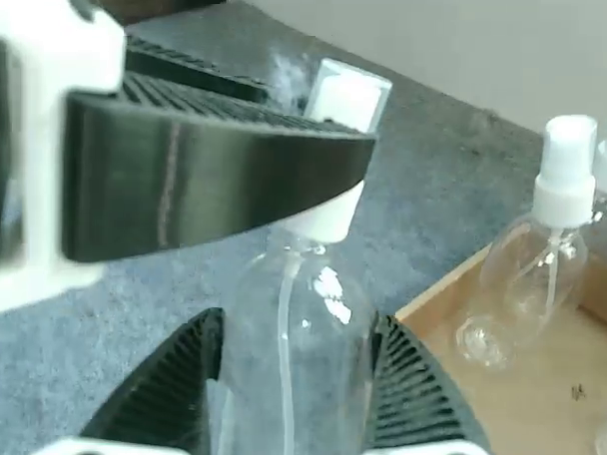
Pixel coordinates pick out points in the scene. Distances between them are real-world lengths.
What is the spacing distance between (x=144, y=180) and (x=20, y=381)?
0.876 feet

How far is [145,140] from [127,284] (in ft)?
0.948

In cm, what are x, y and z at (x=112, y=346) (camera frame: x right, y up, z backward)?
(-12.0, -7.5, -28.6)

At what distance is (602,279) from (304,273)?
25.4cm

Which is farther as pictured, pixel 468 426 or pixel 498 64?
pixel 498 64

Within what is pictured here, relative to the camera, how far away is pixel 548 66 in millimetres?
426

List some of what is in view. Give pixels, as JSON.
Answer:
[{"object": "clear bottle", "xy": [296, 357]}]

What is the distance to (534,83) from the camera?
1.448ft

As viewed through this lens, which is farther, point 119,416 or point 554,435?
point 554,435

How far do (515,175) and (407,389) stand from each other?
0.411 meters

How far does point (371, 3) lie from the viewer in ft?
1.751

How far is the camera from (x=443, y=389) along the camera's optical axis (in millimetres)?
92

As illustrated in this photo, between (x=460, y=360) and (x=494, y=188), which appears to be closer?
(x=460, y=360)

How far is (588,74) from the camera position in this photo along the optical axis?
1.329 ft

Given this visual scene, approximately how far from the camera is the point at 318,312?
0.368 ft

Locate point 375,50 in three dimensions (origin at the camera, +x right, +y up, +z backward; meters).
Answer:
(0.090, 0.220, -0.559)

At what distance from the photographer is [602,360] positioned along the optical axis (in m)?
0.283

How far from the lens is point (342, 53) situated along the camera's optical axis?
1.965ft
